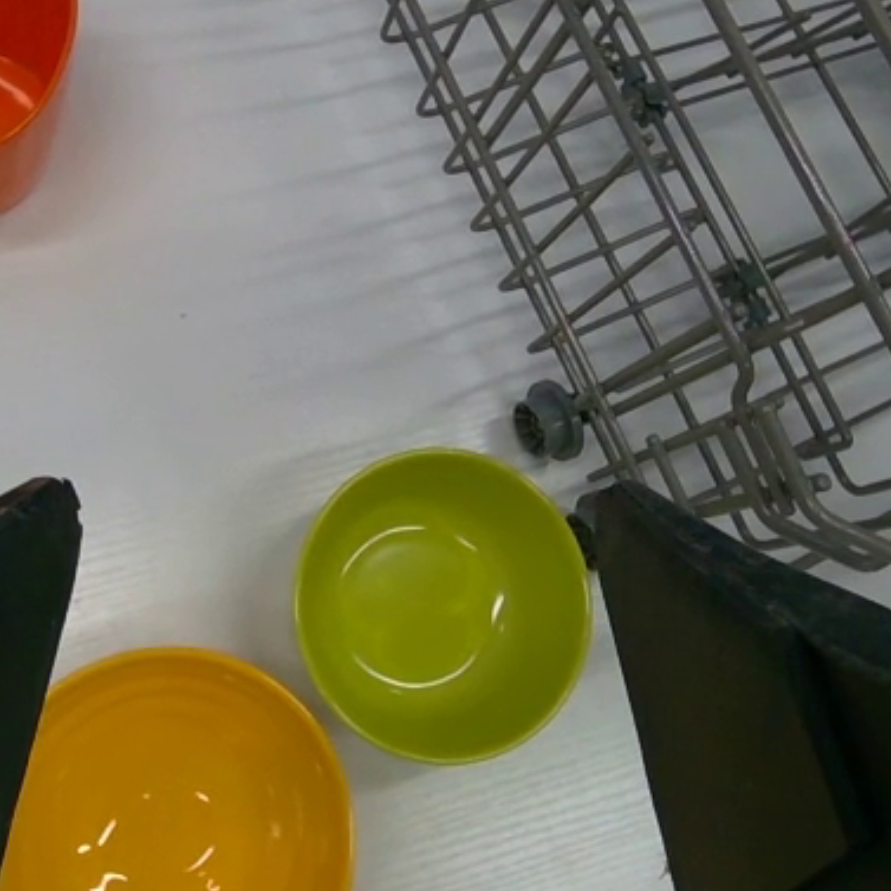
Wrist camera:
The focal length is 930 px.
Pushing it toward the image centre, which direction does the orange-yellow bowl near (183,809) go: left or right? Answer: Right
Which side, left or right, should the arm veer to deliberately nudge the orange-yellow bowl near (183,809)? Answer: Left
